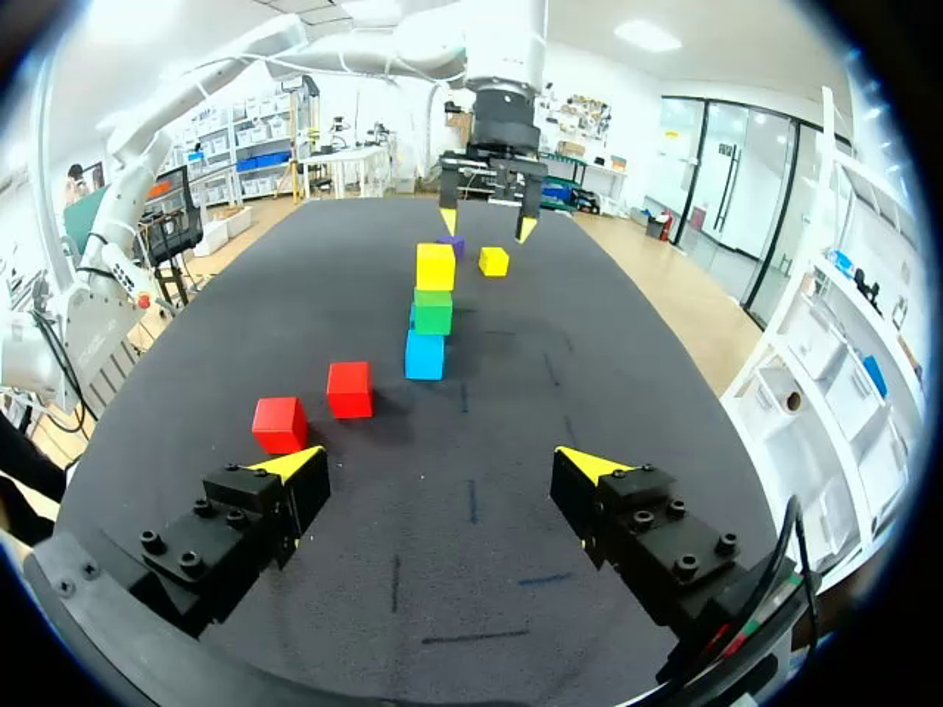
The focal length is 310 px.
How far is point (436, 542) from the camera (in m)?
0.157
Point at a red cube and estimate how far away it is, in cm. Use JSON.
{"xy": [348, 379], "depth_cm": 21.4}
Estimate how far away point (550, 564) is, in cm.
14.6
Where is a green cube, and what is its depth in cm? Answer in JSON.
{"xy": [433, 305], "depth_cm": 24.1}
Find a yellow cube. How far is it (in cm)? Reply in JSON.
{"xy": [433, 257], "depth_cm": 23.9}
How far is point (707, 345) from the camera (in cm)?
164.0
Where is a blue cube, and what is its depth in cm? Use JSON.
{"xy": [423, 346], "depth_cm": 24.7}
